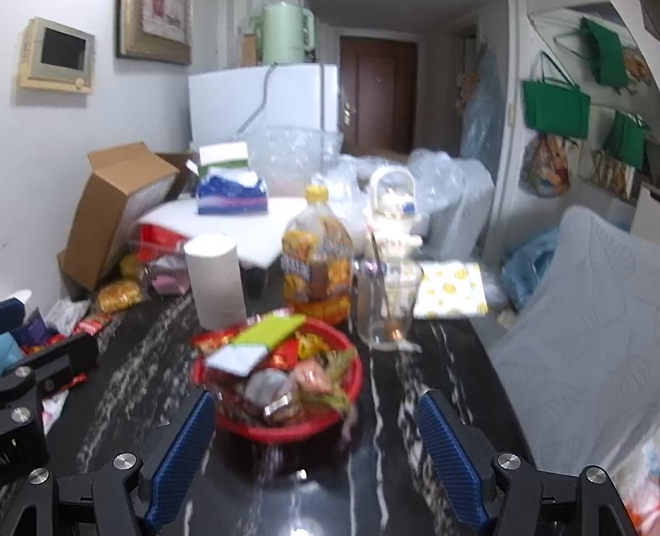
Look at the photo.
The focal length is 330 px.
camera depth of pixel column 70, row 482 - 5.4 cm
farther from camera (pixel column 60, row 308 vs pixel column 345, row 384) - pixel column 60, row 308
measured depth of pixel column 407, row 389 - 37.7 cm
